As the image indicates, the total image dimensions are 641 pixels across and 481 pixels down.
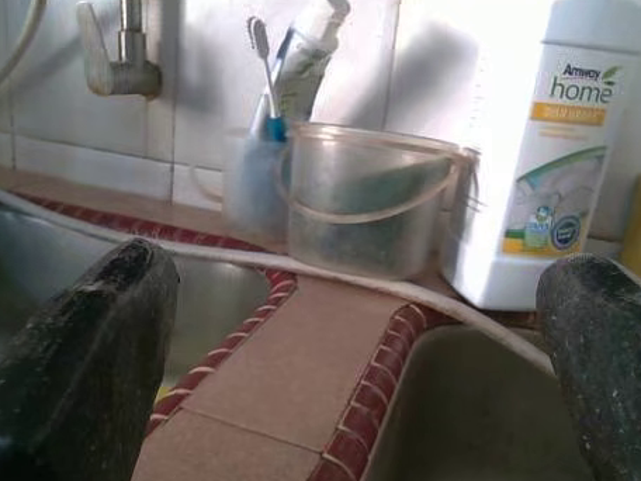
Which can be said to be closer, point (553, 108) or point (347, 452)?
point (347, 452)

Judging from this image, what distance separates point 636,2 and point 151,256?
1.068ft

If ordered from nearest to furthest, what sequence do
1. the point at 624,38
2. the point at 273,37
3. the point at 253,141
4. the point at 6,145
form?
the point at 624,38, the point at 253,141, the point at 273,37, the point at 6,145

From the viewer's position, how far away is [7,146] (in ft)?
1.89

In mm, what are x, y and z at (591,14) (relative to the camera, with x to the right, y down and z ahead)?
(145, -121, 306)

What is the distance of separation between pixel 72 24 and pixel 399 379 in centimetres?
44.2

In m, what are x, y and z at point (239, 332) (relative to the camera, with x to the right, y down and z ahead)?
(-0.044, 0.050, 0.306)

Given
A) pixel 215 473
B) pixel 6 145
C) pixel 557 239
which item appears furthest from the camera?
pixel 6 145

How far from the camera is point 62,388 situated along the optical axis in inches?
2.35

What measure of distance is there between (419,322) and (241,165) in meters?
0.18

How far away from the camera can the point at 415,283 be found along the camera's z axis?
1.247 feet

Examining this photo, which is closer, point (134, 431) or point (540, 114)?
point (134, 431)

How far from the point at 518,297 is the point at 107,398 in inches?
12.83

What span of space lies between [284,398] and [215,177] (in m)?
0.30

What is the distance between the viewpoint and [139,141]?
0.53 meters

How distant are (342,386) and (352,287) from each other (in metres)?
0.12

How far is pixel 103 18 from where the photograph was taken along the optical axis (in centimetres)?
50.5

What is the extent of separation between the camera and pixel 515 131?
327mm

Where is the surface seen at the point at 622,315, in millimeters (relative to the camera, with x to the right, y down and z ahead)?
(41, 10, 77)

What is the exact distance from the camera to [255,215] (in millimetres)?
437

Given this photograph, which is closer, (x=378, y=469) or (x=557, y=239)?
(x=378, y=469)

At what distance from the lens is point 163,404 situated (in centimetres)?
23.8

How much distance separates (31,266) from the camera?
487mm
